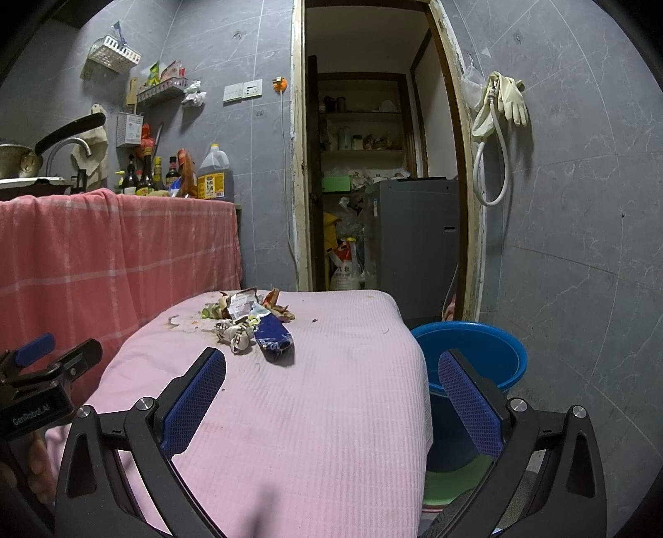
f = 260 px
Tell me the distance from the camera to the blue bucket at column 493, row 353. [millimetres] A rough figure will do. Write numbers in words.
=> four hundred fifty-eight millimetres
What depth would a depth sensor at the camera report for the grey appliance at column 414, row 231 in millimetres? A rough figure will do. Write numbers in words.
=> one thousand two hundred fifty-three millimetres
What distance separates the table at column 290, row 413 from the blue packet at column 273, row 333 in millimetres? A rough figure will do. Write numbers in words.
=> one hundred twenty-four millimetres
what is distance of the point at column 281, row 336 to the camera
[millimetres] A rough figure will do. Write numbers in words.
=> two hundred ninety-three millimetres
What depth would a depth sensor at the camera report for the white wrapper at column 236, row 333 in millimetres? A rough figure will do. Write numbers in words.
=> two hundred eighty-four millimetres
the depth at the hose at column 496, row 123 in millimetres? A rough figure will do. Write numbers in words.
=> six hundred forty millimetres
Would you say the blue packet at column 273, row 333 or the oil jug at column 214, row 174 is farther from the camera?
=> the oil jug
